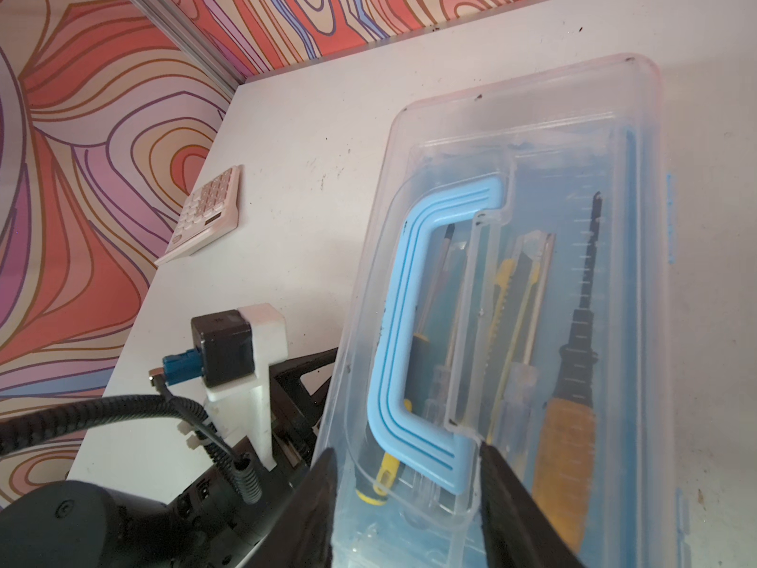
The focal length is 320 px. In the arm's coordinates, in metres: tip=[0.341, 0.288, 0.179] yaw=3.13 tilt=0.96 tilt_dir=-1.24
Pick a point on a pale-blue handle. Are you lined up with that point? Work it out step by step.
Pale-blue handle: at (438, 452)
Spot straight below the gripper: (446, 455)
Offset right in the image ≈ -0.004 m
Offset up in the image ≈ 0.001 m
Image right, in the arm's axes = (cos(yaw), sin(yaw)) = (cos(3.13), sin(3.13)) = (-1.000, 0.012)
Image up, in the arm's axes = (-sin(yaw), cos(yaw)) = (-0.012, -1.000)
Move = offset right * image right + offset up * image up = -0.004 * (-1.000, 0.012) + 0.001 * (-0.012, -1.000) = (0.004, -0.001) m
Target = tip + move = (0.341, 0.288) + (0.004, -0.001) = (0.345, 0.287) m
Distance to move = sqrt(0.004^2 + (-0.001)^2) = 0.004 m
Lined up (within 0.02 m)? 0.004 < 0.02, so yes
